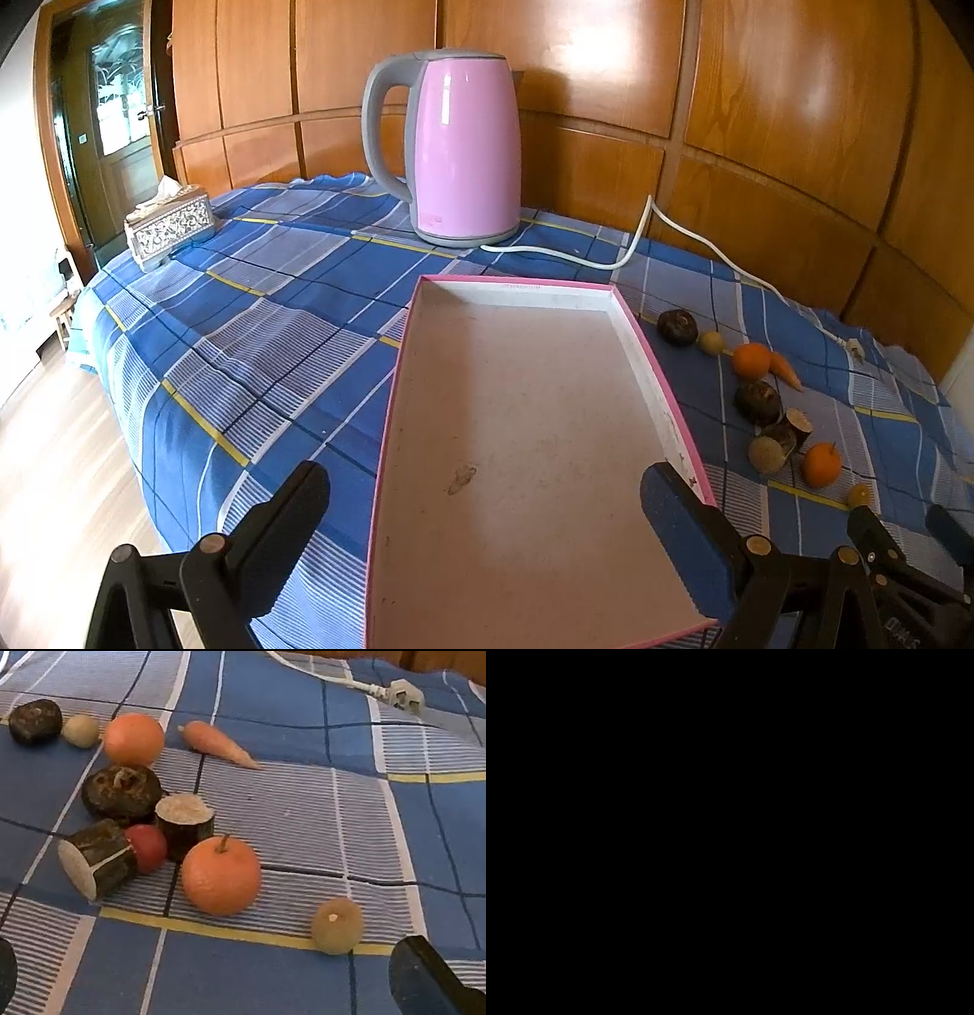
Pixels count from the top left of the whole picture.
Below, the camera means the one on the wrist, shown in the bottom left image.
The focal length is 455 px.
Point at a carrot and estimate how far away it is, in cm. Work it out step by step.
Position in the image: (217, 743)
Edge pixels: (180, 730), (250, 756)
Size in pixels = √((250 − 180)² + (756 − 730)²) = 75 px
Actual size ≈ 5.3 cm
Depth = focal length × actual size ÷ size in pixels = 455 × 5.3 ÷ 75 = 32.2 cm
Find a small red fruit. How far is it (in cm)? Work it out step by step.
Position in the image: (149, 846)
Edge pixels: (140, 824), (156, 870)
Size in pixels = √((156 − 140)² + (870 − 824)²) = 49 px
Actual size ≈ 2.5 cm
Depth = focal length × actual size ÷ size in pixels = 455 × 2.5 ÷ 49 = 23.2 cm
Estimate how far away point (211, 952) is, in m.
0.201
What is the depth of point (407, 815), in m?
0.284
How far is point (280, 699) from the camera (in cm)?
37.1
